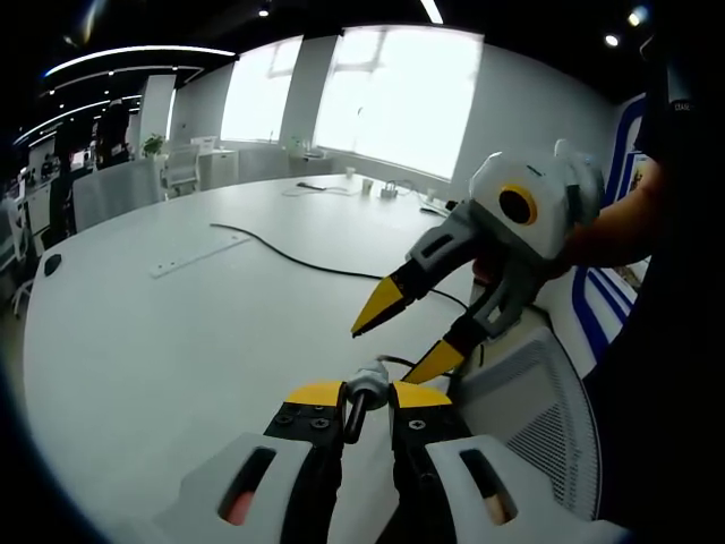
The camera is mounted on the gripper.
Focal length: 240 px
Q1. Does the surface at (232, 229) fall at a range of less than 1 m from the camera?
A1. Yep

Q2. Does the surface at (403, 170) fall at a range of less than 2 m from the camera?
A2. Nope

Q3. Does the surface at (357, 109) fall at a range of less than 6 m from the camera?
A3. Yep

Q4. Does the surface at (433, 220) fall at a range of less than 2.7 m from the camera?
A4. Yep

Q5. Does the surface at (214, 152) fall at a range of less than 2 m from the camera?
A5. Nope

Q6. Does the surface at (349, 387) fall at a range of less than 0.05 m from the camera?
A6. Nope

